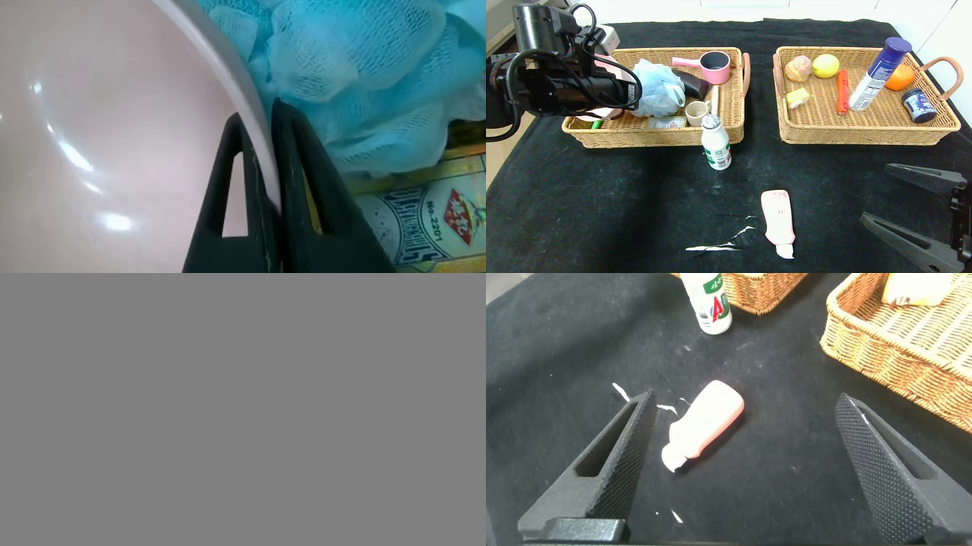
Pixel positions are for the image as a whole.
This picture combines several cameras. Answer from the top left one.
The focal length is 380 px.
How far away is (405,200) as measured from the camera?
179mm

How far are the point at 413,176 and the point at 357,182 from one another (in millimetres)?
26

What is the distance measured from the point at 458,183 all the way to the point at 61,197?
0.183 meters

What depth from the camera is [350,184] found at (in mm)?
184

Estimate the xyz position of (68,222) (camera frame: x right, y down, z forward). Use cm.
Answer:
(-8.0, 3.9, 17.2)

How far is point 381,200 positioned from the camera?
0.180 m

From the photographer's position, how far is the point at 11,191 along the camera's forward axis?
169 millimetres

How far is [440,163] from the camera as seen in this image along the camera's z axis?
17.9 centimetres

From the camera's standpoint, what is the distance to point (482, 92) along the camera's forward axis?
15.8cm

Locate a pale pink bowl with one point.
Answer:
(17, 132)

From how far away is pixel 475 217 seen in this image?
17.5 cm

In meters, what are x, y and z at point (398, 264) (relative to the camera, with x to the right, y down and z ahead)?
(0.071, 0.059, 0.176)

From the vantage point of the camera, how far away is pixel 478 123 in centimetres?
18.6
